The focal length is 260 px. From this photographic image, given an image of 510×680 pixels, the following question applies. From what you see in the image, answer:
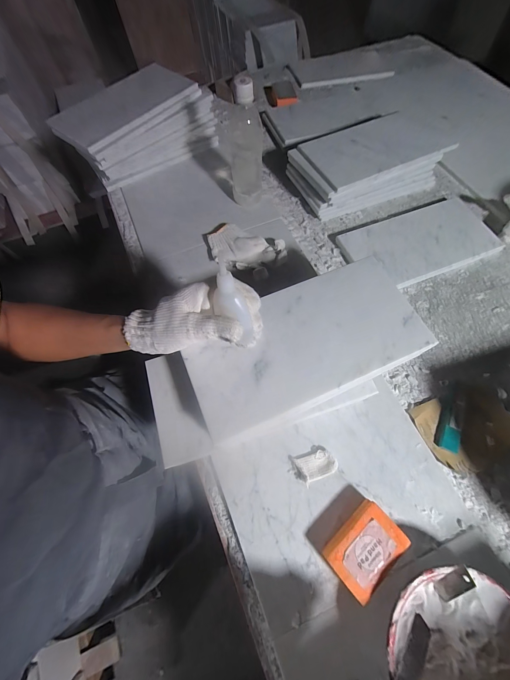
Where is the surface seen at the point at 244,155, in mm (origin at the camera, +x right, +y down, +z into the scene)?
(-20, -352, 496)

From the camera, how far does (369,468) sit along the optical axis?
0.384 meters

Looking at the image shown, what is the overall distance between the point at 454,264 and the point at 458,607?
1.741ft

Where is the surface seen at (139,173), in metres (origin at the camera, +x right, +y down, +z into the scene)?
(-0.282, -0.405, 0.634)

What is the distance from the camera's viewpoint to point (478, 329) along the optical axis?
18.90 inches

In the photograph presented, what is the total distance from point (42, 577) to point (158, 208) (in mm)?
635

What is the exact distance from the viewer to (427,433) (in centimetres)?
40.4

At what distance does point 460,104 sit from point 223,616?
1.760 m

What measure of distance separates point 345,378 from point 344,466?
16.1cm

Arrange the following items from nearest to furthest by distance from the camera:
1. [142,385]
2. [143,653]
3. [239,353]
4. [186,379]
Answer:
1. [239,353]
2. [186,379]
3. [142,385]
4. [143,653]

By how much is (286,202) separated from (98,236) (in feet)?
4.425

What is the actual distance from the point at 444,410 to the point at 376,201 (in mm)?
477

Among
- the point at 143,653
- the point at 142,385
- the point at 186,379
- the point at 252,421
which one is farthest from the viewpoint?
the point at 143,653

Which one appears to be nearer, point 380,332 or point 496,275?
point 380,332

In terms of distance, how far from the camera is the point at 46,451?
0.719 feet

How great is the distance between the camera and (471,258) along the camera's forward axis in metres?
0.526

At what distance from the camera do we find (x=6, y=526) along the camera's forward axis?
167 mm

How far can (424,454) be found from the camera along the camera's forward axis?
39.0 centimetres

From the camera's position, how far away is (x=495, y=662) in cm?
26.4

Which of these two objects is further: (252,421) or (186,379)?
(186,379)

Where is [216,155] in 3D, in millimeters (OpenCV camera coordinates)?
(-99, -471, 665)

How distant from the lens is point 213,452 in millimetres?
388

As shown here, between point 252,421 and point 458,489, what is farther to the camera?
point 458,489
